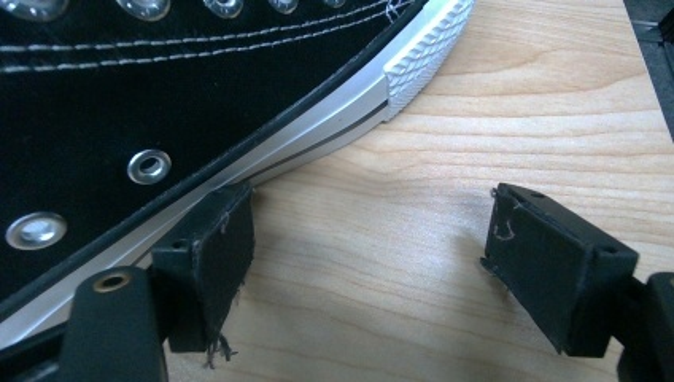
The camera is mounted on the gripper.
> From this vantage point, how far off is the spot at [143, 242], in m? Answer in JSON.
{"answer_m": 0.075}
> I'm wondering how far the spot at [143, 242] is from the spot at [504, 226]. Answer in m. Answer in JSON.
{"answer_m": 0.084}
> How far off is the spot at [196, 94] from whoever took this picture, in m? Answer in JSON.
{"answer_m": 0.072}
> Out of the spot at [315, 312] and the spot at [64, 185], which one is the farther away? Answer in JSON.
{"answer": "spot at [315, 312]"}
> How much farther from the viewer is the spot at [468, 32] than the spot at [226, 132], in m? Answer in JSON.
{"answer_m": 0.072}
